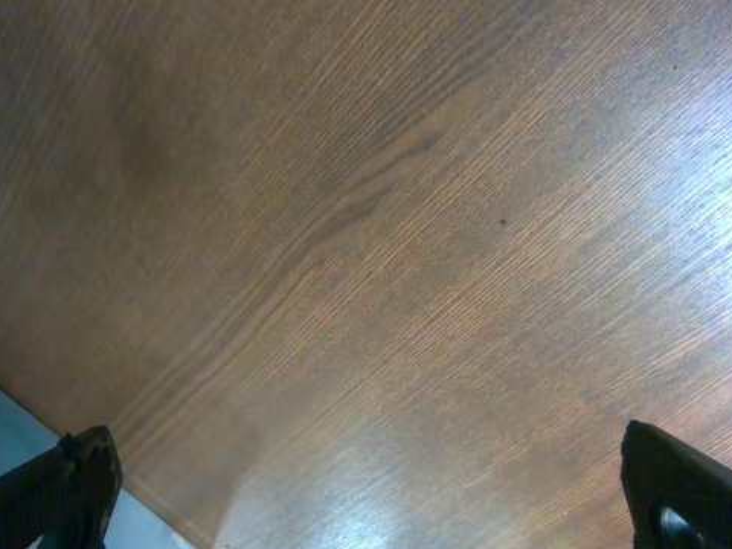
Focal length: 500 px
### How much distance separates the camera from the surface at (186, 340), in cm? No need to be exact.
34

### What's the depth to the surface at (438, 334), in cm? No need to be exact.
31

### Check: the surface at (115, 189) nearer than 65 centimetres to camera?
Yes

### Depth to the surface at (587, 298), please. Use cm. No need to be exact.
28

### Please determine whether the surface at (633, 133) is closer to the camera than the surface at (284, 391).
Yes

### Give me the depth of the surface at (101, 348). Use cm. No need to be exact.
35

